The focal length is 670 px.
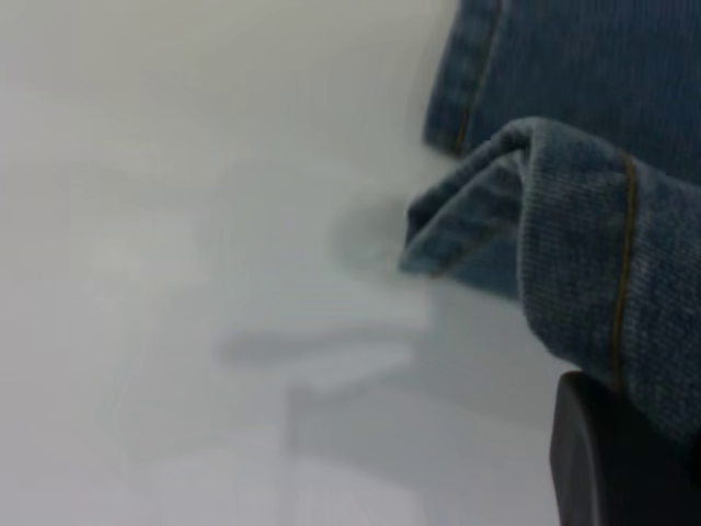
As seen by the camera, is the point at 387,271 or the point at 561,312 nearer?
the point at 561,312

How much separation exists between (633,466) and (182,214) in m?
0.185

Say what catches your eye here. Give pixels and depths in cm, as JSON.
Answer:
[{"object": "leg", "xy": [592, 241], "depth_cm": 10.9}]

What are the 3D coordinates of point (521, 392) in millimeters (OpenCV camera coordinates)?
(57, 43, 234)

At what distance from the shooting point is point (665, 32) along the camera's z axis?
0.240 m

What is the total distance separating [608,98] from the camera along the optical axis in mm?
238

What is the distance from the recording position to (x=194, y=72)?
24.6 centimetres

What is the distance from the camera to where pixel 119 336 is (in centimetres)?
23.7

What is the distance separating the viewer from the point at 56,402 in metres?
0.234

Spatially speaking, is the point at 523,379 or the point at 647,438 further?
the point at 523,379

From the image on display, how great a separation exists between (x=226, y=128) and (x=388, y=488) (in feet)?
0.458

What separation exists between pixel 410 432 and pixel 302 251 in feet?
0.242

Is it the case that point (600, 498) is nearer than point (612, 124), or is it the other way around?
point (600, 498)

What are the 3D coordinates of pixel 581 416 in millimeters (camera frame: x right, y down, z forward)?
(35, 23, 107)

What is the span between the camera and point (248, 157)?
0.243 meters

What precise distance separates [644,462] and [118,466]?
0.616 feet

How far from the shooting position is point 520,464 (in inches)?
9.11

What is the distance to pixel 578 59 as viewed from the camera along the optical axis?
0.239m
